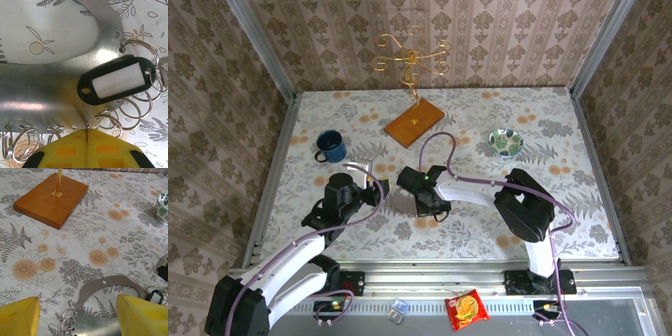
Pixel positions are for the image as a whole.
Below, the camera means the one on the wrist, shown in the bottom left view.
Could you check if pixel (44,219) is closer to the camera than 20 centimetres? no
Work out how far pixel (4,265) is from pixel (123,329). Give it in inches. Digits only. 8.6
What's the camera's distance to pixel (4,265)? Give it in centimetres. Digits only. 22.8
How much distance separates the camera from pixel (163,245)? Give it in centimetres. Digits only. 37.3
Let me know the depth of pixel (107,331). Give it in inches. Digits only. 8.3
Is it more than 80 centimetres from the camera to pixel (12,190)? no
